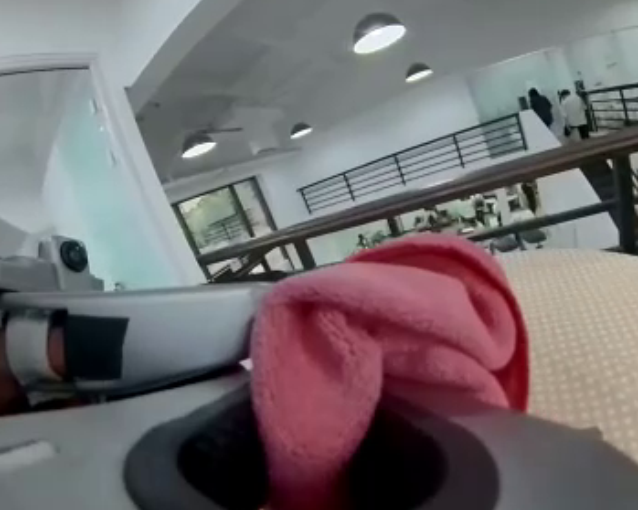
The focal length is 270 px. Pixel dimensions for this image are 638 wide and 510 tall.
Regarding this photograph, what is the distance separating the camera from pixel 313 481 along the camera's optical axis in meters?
0.077

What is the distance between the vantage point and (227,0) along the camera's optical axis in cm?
105.1

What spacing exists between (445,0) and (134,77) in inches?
235.38

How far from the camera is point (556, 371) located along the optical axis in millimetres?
372

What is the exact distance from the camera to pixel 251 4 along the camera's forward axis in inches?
113.98

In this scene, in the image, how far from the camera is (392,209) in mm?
1096

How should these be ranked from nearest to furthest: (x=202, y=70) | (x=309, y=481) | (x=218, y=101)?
(x=309, y=481)
(x=202, y=70)
(x=218, y=101)

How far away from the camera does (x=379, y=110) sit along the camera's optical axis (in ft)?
20.447

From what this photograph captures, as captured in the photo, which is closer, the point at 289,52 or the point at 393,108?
the point at 289,52

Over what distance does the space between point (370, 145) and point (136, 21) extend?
242.57 inches

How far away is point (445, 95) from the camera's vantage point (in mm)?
5549

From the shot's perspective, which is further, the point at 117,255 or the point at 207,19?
the point at 117,255

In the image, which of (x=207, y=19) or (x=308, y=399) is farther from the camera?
(x=207, y=19)

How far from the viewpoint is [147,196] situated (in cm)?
150.2

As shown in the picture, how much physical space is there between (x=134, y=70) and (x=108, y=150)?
0.557 m

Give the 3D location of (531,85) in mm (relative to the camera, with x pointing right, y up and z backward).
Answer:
(5008, 3899, -4838)

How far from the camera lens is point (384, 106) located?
614.2cm

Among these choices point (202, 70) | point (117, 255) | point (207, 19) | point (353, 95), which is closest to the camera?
point (207, 19)

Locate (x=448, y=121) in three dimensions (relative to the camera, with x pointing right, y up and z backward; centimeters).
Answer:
(309.8, 313.2, -576.3)

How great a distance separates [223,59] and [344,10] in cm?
222.3

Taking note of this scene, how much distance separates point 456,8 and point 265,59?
4.235 meters

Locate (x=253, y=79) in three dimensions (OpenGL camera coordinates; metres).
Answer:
(-1.333, 3.521, -4.853)

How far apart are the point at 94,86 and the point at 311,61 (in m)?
4.905
